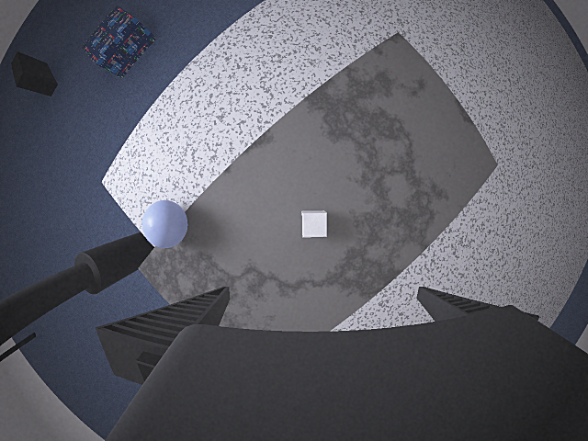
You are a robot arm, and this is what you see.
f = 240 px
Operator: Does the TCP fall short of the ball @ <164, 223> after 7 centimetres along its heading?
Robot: yes
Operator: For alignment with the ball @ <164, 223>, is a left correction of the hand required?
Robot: yes
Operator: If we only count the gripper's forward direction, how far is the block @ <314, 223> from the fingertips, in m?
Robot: 0.188 metres
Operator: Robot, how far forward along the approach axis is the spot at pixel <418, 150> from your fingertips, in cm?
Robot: 21.7 centimetres
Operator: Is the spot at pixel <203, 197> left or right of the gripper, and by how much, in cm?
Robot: 15.3 centimetres to the left
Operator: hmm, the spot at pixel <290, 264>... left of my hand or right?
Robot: left
